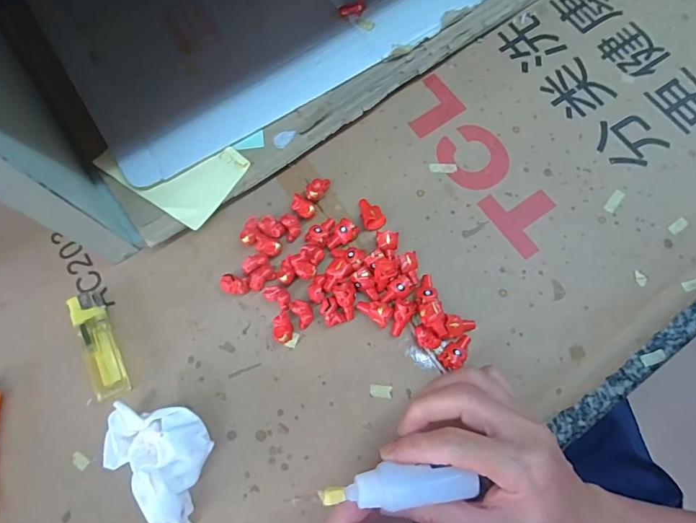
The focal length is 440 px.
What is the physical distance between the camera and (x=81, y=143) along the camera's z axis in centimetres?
34.9

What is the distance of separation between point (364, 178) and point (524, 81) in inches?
6.48

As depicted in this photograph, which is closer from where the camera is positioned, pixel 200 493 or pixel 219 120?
pixel 200 493

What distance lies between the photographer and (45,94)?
36.7cm

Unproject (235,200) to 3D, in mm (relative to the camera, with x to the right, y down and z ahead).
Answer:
(-88, -47, 346)

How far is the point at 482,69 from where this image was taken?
0.383 metres

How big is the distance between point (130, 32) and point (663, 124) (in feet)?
1.490

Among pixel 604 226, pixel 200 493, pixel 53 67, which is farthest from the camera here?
pixel 53 67

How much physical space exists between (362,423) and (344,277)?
10.2 centimetres

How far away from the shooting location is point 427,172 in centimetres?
35.5

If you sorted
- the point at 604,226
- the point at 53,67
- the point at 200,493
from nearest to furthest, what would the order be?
1. the point at 200,493
2. the point at 604,226
3. the point at 53,67

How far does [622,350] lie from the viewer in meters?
0.308

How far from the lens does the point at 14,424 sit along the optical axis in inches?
12.07

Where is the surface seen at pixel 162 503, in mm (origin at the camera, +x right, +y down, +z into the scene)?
(-111, 145, 263)

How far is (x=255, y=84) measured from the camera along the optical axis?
0.367 metres

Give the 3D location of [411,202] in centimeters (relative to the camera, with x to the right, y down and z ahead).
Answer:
(5.1, -4.7, 34.8)

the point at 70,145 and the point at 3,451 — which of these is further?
the point at 70,145

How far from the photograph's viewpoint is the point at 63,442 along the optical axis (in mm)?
301

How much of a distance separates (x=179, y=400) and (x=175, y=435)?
0.037m

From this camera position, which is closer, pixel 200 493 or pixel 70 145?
pixel 200 493

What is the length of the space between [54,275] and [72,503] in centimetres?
16.2

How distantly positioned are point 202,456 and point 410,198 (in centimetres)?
23.5

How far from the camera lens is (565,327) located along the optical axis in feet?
1.023
